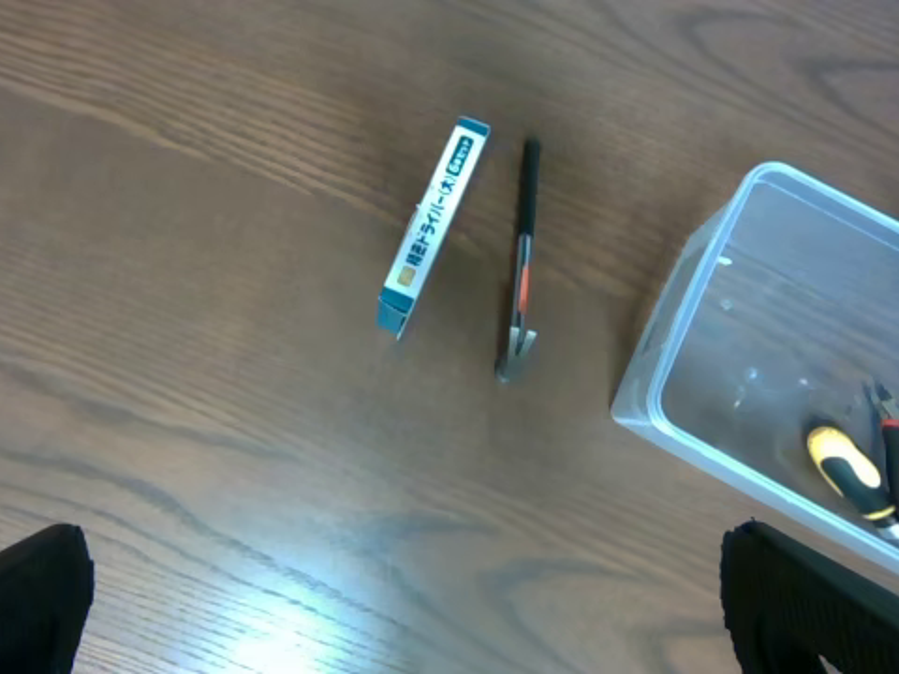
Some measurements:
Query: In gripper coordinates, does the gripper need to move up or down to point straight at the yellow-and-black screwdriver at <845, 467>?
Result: Move the gripper down.
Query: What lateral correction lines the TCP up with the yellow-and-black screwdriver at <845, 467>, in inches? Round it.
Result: Maybe 11 inches to the right.
